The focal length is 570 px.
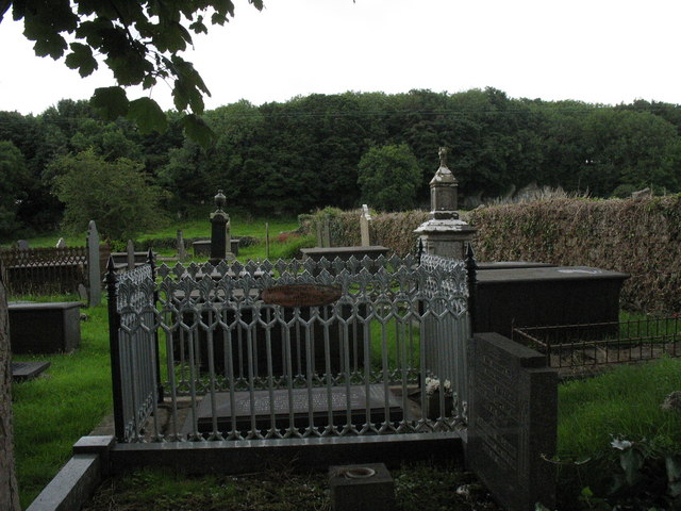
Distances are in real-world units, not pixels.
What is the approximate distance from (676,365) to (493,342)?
2308mm

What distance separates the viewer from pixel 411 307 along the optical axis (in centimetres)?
449

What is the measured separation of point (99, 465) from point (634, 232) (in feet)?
31.6

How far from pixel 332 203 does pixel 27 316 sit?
61212mm

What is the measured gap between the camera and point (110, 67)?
3504 millimetres

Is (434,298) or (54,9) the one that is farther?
(434,298)

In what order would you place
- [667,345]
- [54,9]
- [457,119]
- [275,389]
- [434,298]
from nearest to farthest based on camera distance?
1. [54,9]
2. [434,298]
3. [275,389]
4. [667,345]
5. [457,119]

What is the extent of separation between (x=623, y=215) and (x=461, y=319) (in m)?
7.47

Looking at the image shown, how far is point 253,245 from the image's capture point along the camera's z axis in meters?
39.2

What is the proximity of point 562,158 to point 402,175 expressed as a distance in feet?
66.8

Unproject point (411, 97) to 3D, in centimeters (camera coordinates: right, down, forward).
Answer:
(920, -2054, 7456)

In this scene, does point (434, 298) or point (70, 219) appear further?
point (70, 219)

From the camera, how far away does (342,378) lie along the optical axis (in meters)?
6.73

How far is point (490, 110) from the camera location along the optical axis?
224 feet

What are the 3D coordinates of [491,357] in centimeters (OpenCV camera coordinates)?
(97, 65, 369)

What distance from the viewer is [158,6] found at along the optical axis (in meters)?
3.43

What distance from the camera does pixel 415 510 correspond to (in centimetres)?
355

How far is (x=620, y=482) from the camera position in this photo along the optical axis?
10.2 ft

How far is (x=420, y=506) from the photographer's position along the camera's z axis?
3621 millimetres

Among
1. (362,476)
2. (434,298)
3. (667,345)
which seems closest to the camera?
(362,476)

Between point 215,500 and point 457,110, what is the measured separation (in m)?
69.9

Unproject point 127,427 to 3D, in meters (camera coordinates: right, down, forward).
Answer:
(-1.61, 1.30, 4.34)

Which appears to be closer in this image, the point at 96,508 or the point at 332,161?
the point at 96,508
